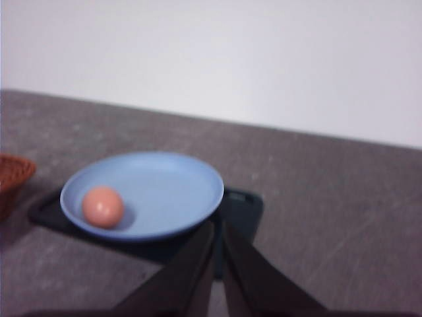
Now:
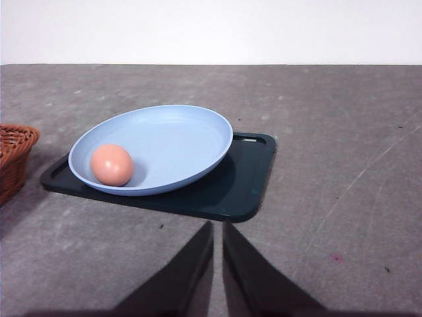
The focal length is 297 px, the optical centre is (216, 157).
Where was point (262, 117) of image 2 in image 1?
[252, 176]
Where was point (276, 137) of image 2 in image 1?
[263, 198]
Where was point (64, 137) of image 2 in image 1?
[57, 170]
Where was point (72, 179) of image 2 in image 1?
[60, 216]
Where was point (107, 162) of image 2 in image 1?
[99, 204]
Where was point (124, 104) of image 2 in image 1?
[120, 145]
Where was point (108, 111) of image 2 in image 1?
[104, 150]
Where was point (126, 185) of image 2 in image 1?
[114, 229]
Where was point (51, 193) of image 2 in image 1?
[35, 228]
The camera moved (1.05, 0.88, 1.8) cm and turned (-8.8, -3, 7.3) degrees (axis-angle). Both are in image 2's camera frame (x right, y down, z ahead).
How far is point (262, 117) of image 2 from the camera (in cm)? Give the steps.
Match in image 1: (252, 176)
Lens distortion: small
Without the rotation = (252, 176) rotated by (8.8, 3, -7.3) degrees = (267, 125)
Shift in y = 125 − 117 = 8 px, too small to triangulate
Estimated depth ≈ 47.4 cm
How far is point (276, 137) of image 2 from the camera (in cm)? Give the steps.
Match in image 1: (263, 198)
Lens distortion: small
Without the rotation = (263, 198) rotated by (8.8, 3, -7.3) degrees = (281, 145)
Shift in y = 145 − 137 = 8 px, too small to triangulate
Estimated depth ≈ 42.0 cm
